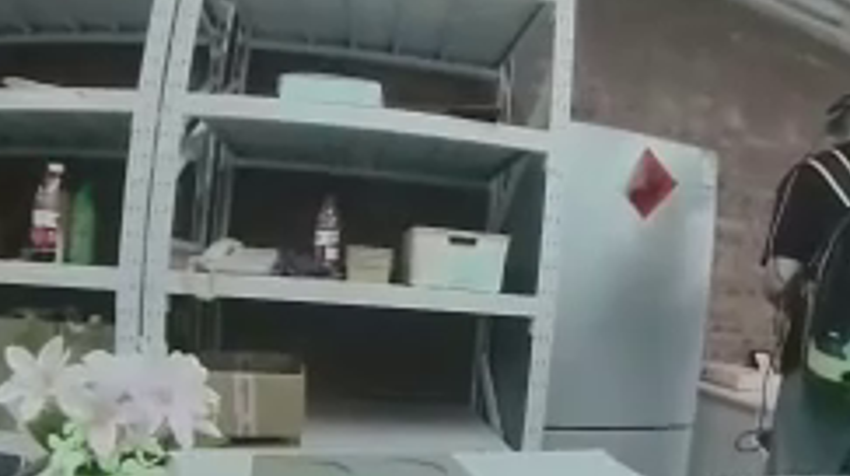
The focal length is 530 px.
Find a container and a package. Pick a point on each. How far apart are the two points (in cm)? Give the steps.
Container: at (435, 260), depth ≈ 128.0 cm
Package: at (264, 390), depth ≈ 118.8 cm
Offset across the image ≈ 50.4 cm
Depth offset = 128.0 − 118.8 = 9.2 cm
Total distance = √(offset across the image² + depth offset²) = √(50.4² + 9.2²) = 51.2 cm
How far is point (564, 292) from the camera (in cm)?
138.6
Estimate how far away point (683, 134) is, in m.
2.102
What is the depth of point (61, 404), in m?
0.343
